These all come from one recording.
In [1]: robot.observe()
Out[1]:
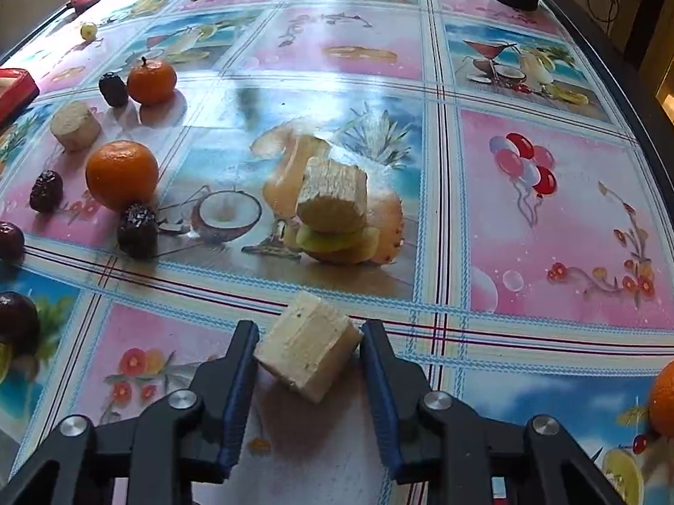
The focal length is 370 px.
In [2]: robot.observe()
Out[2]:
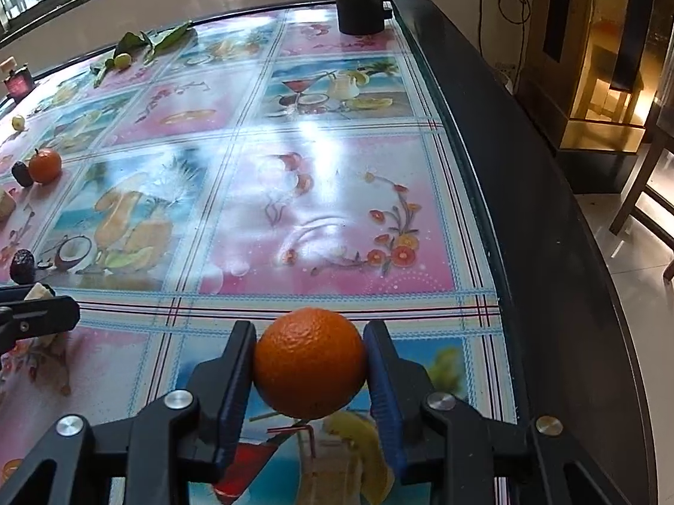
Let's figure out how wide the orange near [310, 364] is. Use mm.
It's about 34 mm across.

